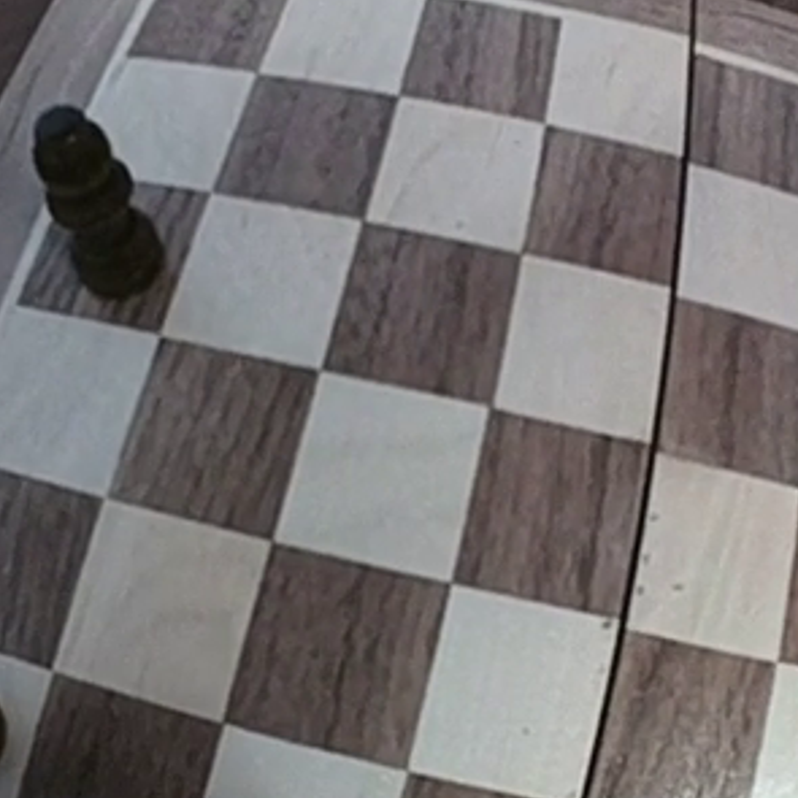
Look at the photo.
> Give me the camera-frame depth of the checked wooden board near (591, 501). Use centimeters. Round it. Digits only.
15
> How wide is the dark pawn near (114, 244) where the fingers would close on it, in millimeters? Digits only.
14
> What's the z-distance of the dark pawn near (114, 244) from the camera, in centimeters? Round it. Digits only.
15
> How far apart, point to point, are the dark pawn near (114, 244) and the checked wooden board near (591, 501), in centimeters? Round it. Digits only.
9
